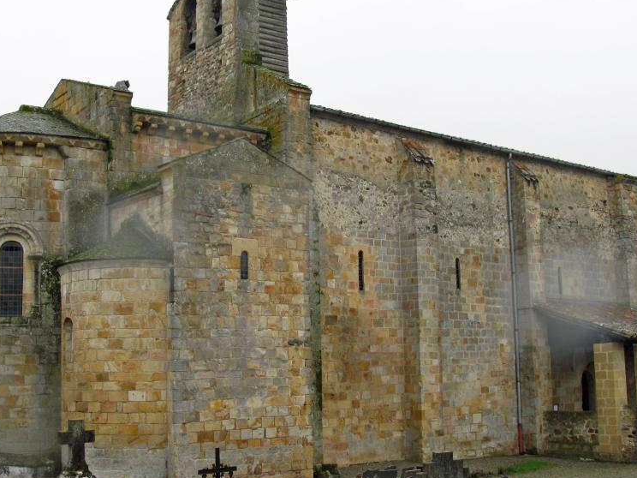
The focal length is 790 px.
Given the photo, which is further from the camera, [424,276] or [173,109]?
[173,109]

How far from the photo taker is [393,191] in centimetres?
2067

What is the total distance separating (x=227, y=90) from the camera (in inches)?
841

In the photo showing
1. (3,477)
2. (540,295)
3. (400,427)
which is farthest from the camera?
(540,295)

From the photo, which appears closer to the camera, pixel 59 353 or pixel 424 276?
pixel 59 353

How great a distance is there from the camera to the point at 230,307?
15.7 metres

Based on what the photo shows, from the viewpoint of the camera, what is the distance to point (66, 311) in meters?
15.4

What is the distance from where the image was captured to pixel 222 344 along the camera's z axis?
1549cm

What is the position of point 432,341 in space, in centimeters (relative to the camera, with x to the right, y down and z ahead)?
(288, 258, 2004)

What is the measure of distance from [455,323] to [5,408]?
11.7 meters

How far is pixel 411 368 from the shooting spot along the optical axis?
784 inches

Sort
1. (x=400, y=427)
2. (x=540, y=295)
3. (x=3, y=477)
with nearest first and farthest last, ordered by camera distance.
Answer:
(x=3, y=477) < (x=400, y=427) < (x=540, y=295)

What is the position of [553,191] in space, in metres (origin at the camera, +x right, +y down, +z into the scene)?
(7.55, -1.53, 25.75)

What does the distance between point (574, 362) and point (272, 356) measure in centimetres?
1177

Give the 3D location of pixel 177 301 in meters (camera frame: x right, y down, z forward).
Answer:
(-2.69, 1.20, 14.98)

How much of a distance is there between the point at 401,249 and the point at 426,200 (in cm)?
141

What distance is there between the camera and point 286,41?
22.5m

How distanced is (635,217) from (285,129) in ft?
50.1

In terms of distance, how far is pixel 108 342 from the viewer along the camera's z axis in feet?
48.1

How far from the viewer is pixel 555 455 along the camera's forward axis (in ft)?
73.3

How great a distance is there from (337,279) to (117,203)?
554 centimetres

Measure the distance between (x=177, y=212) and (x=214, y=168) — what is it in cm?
125

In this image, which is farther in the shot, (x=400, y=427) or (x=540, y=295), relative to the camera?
(x=540, y=295)
